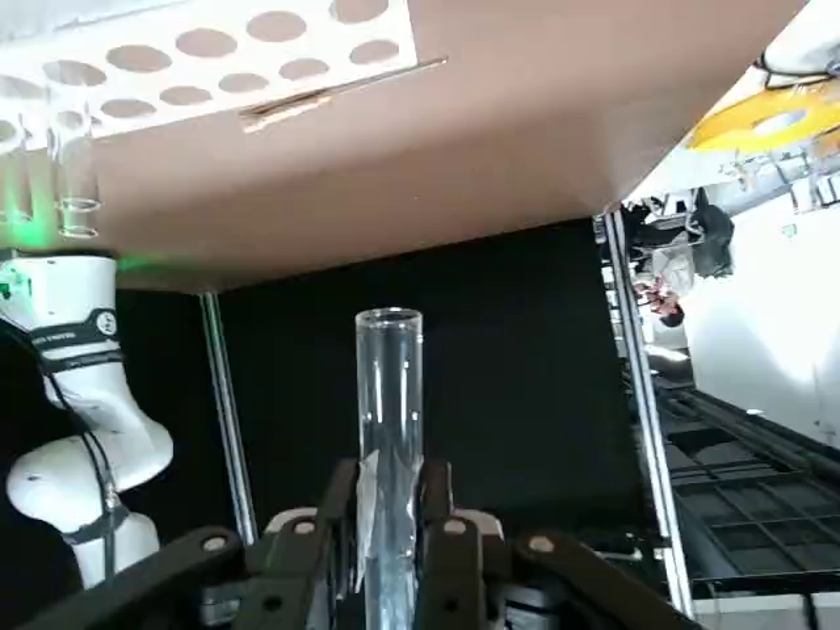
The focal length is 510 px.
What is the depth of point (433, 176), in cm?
75.2
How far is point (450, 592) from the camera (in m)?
0.08
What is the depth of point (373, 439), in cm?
14.2
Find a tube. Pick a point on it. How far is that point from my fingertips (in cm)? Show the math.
Where the fingertips would meet: at (395, 487), depth ≈ 15.6 cm
Tube: at (389, 334), depth ≈ 13.9 cm
Ahead = object depth − fingertip depth = 13.9 − 15.6 = -1.7 cm
Right of the fingertips ≈ -0.1 cm
Down from the fingertips ≈ -4.7 cm
Total distance = √(ahead² + right² + down²) = √((-1.7)² + (-0.1)² + (-4.7)²) = 5.0 cm
